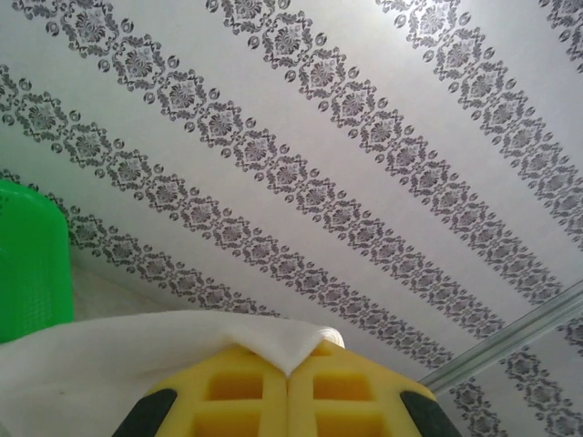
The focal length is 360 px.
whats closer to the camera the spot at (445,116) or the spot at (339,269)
I'd say the spot at (445,116).
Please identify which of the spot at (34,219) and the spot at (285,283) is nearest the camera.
The spot at (34,219), it seems.
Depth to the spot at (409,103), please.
Somewhere near 488 millimeters.
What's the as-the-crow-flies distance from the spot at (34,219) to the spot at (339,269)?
It comes to 478 millimeters.
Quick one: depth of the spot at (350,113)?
About 488 millimeters.
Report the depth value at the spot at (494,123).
Roughly 516 millimeters.
